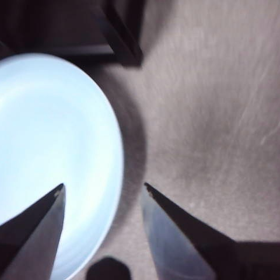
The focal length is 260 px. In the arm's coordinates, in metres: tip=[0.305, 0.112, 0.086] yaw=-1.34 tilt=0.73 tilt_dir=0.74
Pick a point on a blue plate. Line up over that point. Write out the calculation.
Blue plate: pixel (27, 160)
Spot straight below the gripper: (144, 196)
Gap right in the picture: about -0.116 m
Gap up in the picture: about 0.034 m
Picture right, in the arm's axes = (cos(yaw), sin(yaw)) = (cos(-1.34), sin(-1.34)) = (0.229, -0.973)
Picture up, in the arm's axes = (-sin(yaw), cos(yaw)) = (0.973, 0.229)
Move = gap right * picture right + gap up * picture up = -0.116 * (0.229, -0.973) + 0.034 * (0.973, 0.229) = (0.007, 0.121) m
Goal = tip + move = (0.305, 0.112) + (0.007, 0.121) = (0.312, 0.233) m
Distance to move = sqrt(0.007^2 + 0.121^2) = 0.121 m
Lined up before moving (within 0.02 m)? 0.121 >= 0.02, so no
